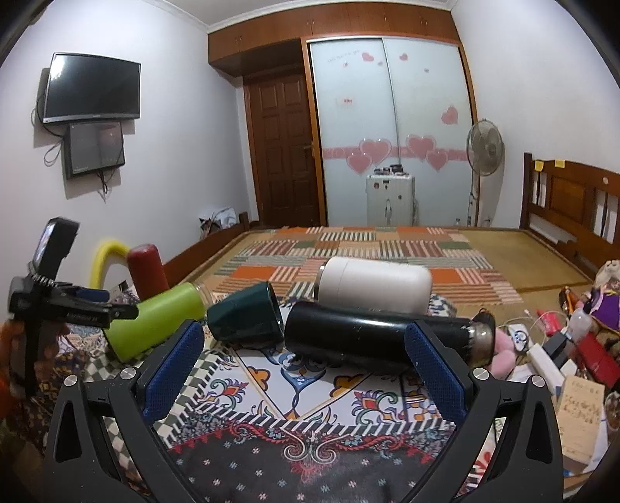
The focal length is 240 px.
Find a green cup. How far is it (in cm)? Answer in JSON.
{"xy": [248, 317], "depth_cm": 26.4}
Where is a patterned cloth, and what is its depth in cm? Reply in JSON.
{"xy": [287, 257], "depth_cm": 105.1}
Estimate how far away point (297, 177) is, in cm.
270.6
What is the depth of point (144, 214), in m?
1.323
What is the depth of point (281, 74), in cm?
224.4
